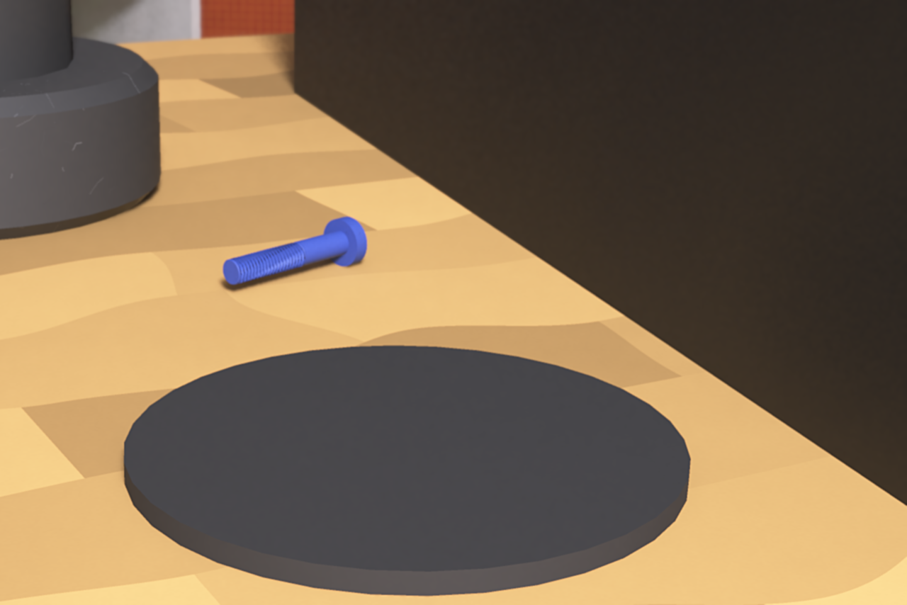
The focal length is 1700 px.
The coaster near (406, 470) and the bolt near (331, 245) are 12 centimetres apart.
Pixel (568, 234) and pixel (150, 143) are 12 centimetres apart.
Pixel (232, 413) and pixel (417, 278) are 10 centimetres apart.
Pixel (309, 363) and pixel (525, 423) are 5 centimetres apart.
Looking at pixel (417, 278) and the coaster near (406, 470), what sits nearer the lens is the coaster near (406, 470).
